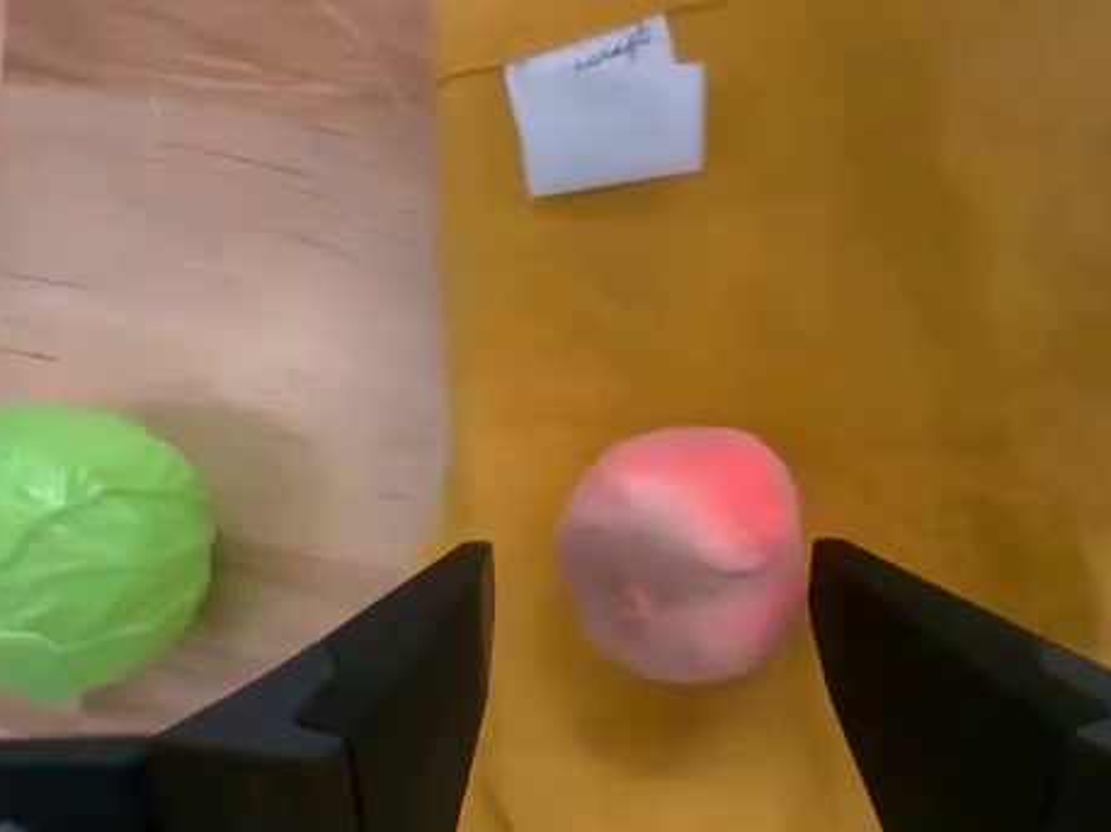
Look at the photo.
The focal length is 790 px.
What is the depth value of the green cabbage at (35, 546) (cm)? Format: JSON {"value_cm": 11.3}
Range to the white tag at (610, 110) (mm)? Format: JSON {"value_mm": 108}
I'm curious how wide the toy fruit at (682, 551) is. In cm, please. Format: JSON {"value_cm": 3.1}
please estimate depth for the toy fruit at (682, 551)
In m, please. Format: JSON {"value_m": 0.090}
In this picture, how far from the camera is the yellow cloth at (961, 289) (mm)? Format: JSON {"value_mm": 97}
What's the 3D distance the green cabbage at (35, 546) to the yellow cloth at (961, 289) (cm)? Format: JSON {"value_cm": 13.2}
